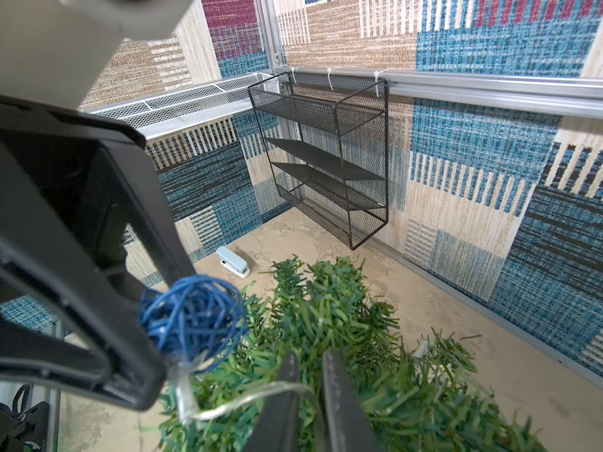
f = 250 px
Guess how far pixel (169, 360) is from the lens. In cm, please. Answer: 7.6
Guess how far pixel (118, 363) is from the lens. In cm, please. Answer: 7.6
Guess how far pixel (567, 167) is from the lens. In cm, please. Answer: 33.2
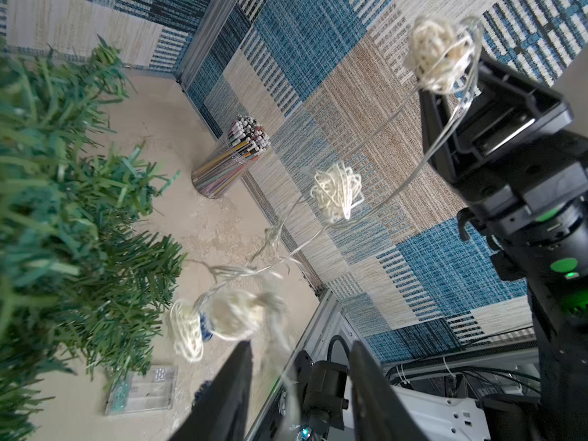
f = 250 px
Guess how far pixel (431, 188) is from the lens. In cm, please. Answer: 52.6
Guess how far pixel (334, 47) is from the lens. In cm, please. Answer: 52.1
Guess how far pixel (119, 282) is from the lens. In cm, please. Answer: 17.3
